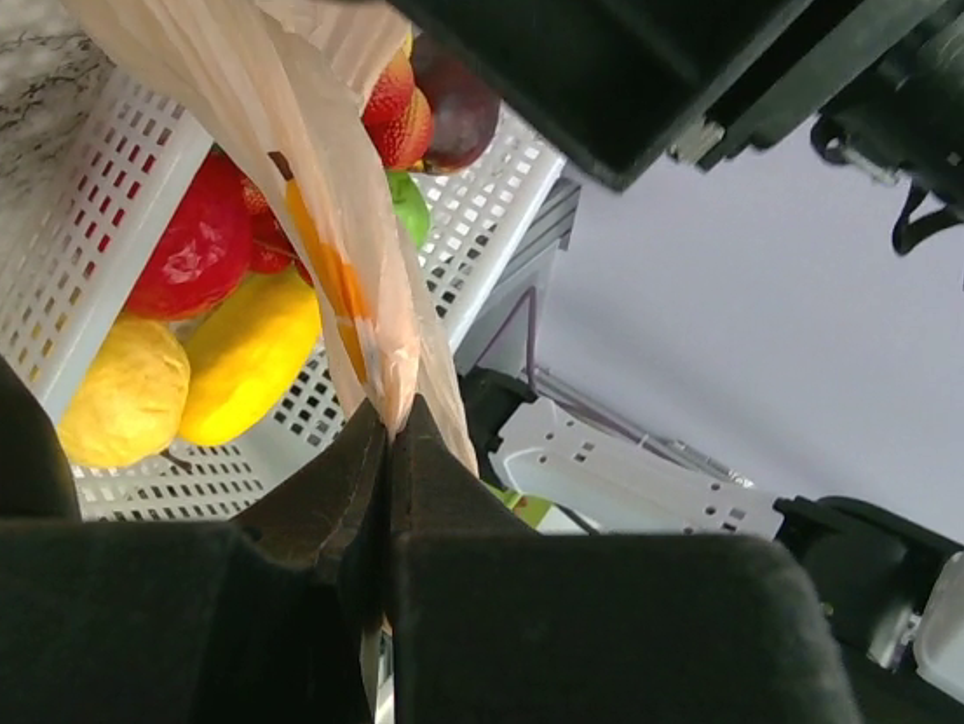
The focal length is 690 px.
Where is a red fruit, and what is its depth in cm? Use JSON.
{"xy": [197, 264], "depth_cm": 27.5}
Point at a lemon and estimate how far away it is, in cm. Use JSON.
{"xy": [119, 421], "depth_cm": 28.4}
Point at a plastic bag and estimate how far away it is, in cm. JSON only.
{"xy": [274, 67], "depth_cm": 10.8}
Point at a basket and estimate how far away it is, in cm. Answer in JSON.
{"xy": [138, 150], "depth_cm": 23.4}
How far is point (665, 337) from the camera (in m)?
0.798
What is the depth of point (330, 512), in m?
0.083
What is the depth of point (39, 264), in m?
0.256
